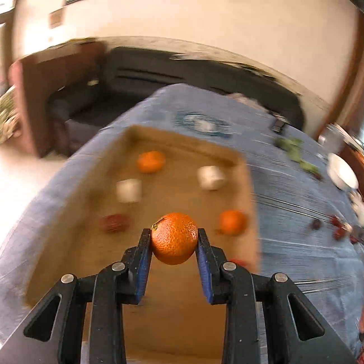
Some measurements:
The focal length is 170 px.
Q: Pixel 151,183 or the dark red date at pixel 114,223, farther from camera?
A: Pixel 151,183 is further away.
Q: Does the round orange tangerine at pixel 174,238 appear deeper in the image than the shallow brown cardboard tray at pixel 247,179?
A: no
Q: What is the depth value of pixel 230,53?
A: Close to 1145 mm.
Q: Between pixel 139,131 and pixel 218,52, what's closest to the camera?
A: Pixel 139,131 is closest.
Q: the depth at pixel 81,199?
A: Pixel 81,199 sits about 178 mm away.
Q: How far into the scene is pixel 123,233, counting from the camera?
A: I'd estimate 179 mm.
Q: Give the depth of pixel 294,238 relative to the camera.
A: That's 233 mm.
